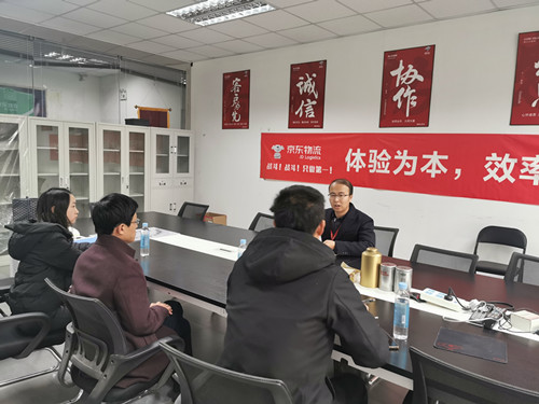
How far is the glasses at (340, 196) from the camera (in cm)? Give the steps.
Edges: (328, 196), (348, 196)
Actual size ≈ 15.2 cm
Size in pixels = 348 − 328 = 20 px
Focal length ≈ 420 px
Distance = focal length × actual size ÷ size in pixels = 420 × 15.2 ÷ 20 = 319.2 cm
